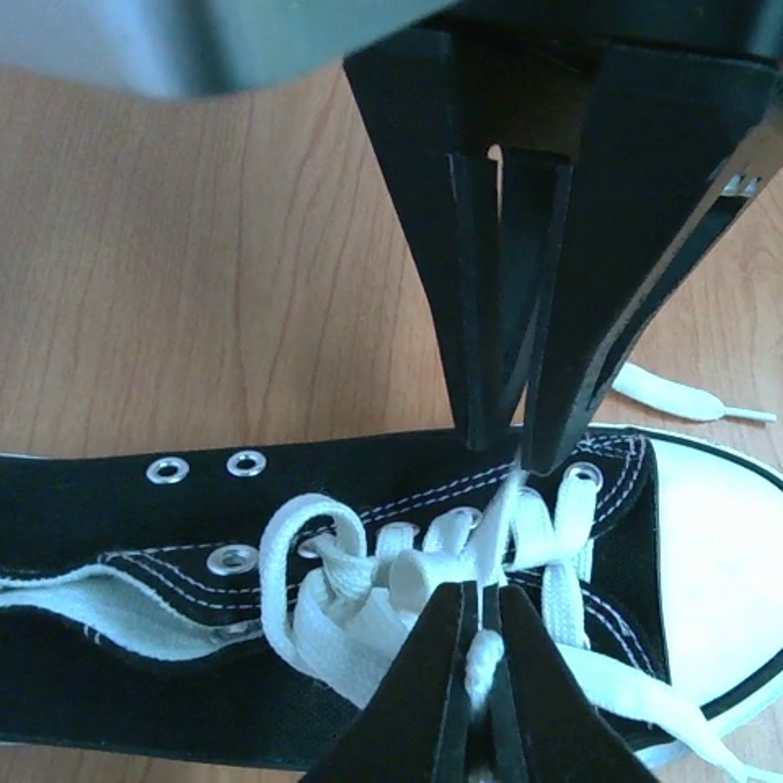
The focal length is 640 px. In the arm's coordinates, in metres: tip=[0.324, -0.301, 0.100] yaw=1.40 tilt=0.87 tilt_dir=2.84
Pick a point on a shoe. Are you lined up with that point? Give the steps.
Shoe: pixel (136, 586)
Spot straight below the gripper: (481, 624)
Offset right in the image ≈ -0.062 m
Offset up in the image ≈ 0.008 m
Image right, in the arm's axes = (cos(yaw), sin(yaw)) = (cos(1.40), sin(1.40)) = (0.170, 0.985)
Image up, in the arm's axes = (-sin(yaw), cos(yaw)) = (-0.985, 0.170)
Move = offset right * image right + offset up * image up = -0.062 * (0.170, 0.985) + 0.008 * (-0.985, 0.170) = (-0.018, -0.060) m
Goal = tip + move = (0.324, -0.301) + (-0.018, -0.060) = (0.306, -0.361) m
Length of the move = sqrt((-0.018)^2 + (-0.060)^2) = 0.063 m
Lined up (within 0.02 m)? 0.063 >= 0.02, so no
